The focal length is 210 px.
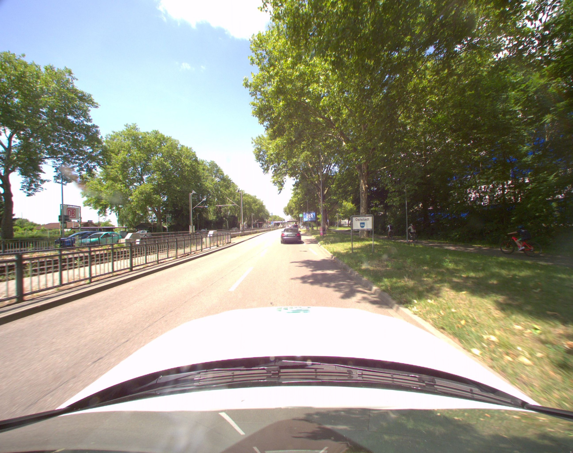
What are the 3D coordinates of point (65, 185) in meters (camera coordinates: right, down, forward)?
(-26.72, -4.69, 25.51)

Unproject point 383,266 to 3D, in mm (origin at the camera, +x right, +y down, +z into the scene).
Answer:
(2968, 1297, 6831)

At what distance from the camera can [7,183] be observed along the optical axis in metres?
22.0

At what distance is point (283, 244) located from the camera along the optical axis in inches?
744

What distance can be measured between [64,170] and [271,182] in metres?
23.8

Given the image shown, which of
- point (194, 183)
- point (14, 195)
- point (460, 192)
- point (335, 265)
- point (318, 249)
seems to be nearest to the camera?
point (335, 265)

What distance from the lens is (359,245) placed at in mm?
13382

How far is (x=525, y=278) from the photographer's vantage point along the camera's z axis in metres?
4.46

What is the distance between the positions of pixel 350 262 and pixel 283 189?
24988 mm

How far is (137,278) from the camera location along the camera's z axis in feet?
21.2

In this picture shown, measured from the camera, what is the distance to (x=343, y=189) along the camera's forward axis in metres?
26.7

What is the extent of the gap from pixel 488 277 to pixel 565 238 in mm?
16160

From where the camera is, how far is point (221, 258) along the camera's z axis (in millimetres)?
10733

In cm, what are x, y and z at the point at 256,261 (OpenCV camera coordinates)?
(-153, 162, 969)

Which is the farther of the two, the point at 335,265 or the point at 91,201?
the point at 91,201

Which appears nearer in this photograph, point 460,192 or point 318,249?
point 318,249

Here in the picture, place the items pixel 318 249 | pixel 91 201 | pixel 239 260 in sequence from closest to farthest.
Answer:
pixel 239 260 → pixel 318 249 → pixel 91 201

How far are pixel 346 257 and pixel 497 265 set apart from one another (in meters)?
4.61

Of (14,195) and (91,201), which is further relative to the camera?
(91,201)

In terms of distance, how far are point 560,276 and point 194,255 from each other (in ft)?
43.2

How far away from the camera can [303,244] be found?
18.9m

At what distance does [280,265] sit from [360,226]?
418cm

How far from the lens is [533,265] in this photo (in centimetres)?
731
